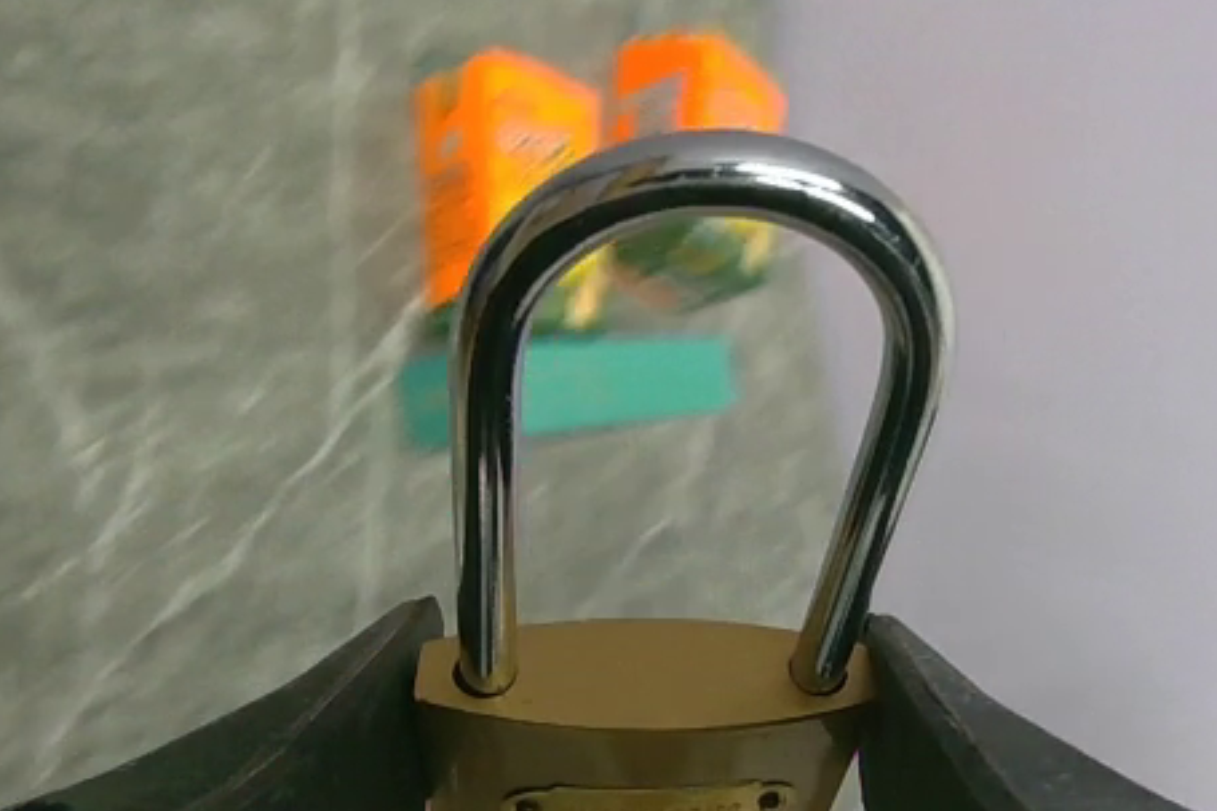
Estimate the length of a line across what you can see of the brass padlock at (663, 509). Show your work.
Real size: about 4.4 cm
Endpoints: (455, 486), (888, 535)
Size in pixels = sqrt((888 - 455)^2 + (535 - 486)^2) = 436 px
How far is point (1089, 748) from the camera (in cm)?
73.5
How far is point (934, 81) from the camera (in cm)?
71.6
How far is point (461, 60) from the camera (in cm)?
50.1
